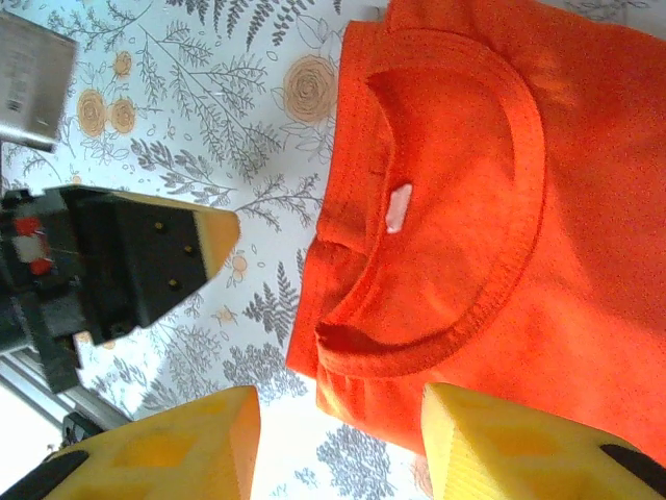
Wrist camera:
Say the depth of the point at <457, 451>. -> 0.069 m
What depth would a depth sensor at the camera report for the point at <256, 273>? -> 0.289 m
Work out whether the point at <265, 168> or the point at <150, 372> is the more distant one. -> the point at <150, 372>
Depth to the point at <226, 160>, please. -> 0.286 m
How far away does the point at <415, 226> sit from the point where this was shot? -> 0.217 m
The point at <240, 18> is how far from the camera? -> 0.263 m
